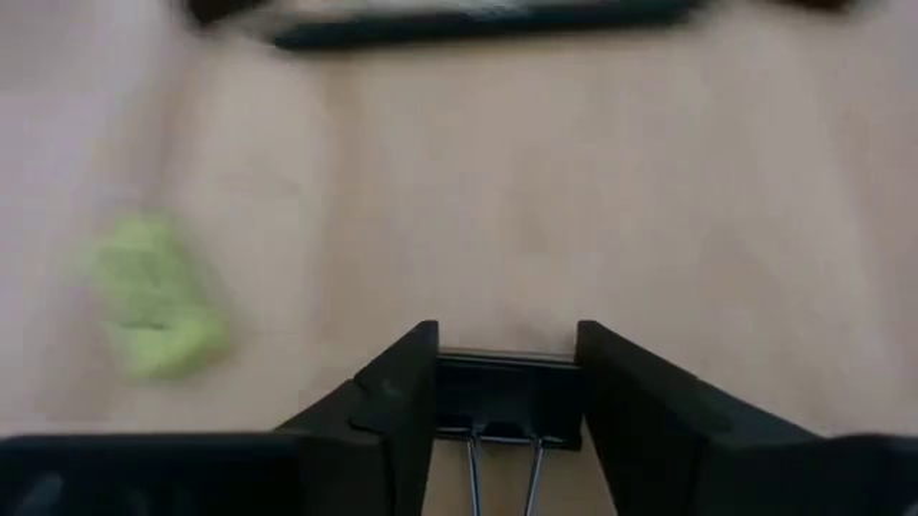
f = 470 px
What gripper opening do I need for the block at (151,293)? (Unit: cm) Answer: 2.6
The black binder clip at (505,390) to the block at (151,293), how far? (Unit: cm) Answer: 9.5
